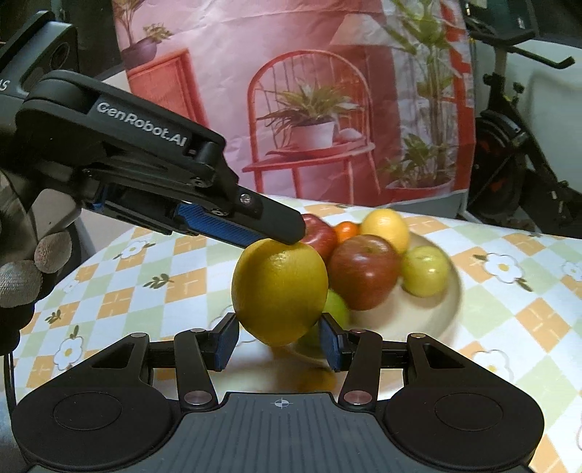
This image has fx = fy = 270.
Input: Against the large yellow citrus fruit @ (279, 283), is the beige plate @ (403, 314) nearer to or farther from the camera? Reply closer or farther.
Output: Farther
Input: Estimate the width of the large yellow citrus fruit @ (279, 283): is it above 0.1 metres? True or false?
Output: False
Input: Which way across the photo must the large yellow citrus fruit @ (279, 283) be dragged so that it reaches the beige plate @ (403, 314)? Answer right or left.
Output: Right
